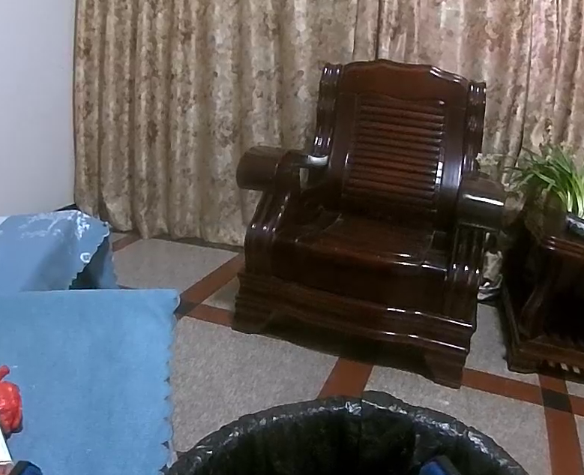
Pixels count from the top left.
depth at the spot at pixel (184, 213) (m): 2.52
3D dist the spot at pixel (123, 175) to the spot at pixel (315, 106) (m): 1.20
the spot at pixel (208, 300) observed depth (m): 1.83
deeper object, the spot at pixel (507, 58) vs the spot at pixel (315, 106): spot at pixel (315, 106)
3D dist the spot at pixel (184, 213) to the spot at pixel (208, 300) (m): 0.84
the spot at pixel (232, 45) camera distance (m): 2.22
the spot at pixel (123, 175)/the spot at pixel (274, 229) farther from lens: spot at pixel (123, 175)
